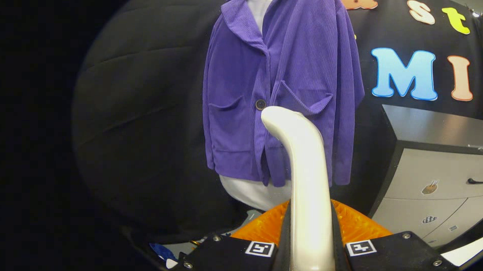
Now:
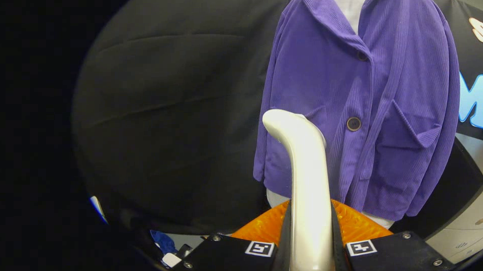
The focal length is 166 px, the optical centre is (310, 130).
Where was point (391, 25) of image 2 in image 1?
[286, 23]
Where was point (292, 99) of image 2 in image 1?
[221, 95]
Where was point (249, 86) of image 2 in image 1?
[201, 91]
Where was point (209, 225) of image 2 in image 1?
[196, 231]
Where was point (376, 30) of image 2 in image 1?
[274, 28]
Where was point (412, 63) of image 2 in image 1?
[302, 49]
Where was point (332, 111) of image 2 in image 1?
[248, 98]
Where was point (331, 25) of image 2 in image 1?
[241, 33]
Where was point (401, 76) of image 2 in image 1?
[292, 61]
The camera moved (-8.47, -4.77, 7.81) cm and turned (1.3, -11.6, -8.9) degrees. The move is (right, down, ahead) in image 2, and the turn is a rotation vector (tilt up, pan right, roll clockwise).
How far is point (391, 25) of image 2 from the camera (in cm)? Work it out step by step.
In image 1: (286, 23)
Lens distortion: too large to triangulate
Depth by eye ~ 18.6 cm
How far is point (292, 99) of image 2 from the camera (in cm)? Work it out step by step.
In image 1: (221, 95)
Lens distortion: too large to triangulate
Depth by eye ~ 29.4 cm
